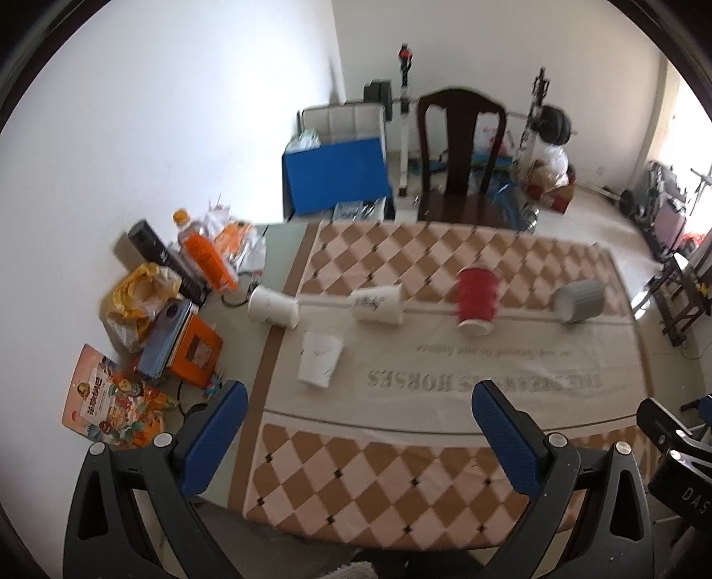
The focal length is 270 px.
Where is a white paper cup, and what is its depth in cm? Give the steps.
Location: (320, 348)
Opposite edges: (316, 385), (324, 333)
Apparent size = √((324 − 316)² + (385 − 333)²) = 53 px
True size ≈ 8.6 cm
Depth = focal length × true size ÷ apparent size = 270 × 8.6 ÷ 53 = 43.8 cm
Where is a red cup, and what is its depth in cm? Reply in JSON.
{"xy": [478, 282], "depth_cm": 45.2}
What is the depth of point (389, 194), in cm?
117.2
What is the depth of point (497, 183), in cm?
163.6
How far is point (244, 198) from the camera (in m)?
0.81
